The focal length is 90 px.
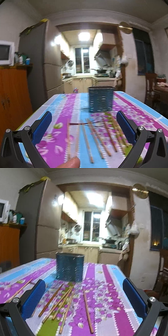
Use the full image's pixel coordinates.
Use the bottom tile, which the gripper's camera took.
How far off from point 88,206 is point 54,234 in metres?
2.609

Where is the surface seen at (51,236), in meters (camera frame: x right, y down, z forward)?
(-0.482, -0.227, 1.304)

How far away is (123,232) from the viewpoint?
2171 millimetres

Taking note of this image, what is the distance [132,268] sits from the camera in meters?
1.502

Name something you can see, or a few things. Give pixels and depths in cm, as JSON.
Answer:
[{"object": "worktop", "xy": [114, 321], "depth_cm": 20.6}]

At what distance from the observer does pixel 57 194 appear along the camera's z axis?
1258 mm

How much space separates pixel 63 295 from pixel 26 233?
3.517 ft

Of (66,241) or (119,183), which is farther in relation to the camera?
(66,241)

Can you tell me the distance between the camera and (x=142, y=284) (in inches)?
59.29

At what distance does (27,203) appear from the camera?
1.030 metres

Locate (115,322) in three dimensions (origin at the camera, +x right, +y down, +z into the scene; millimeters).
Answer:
(90, 201, 200)

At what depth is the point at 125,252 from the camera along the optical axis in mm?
1568

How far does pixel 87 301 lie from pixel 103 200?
10.217ft

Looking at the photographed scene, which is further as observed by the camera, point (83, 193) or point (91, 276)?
point (83, 193)

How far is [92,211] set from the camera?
3.681 m

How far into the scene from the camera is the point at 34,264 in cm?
68.3

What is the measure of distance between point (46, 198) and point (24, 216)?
0.403 m

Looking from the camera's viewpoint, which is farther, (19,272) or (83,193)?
(83,193)
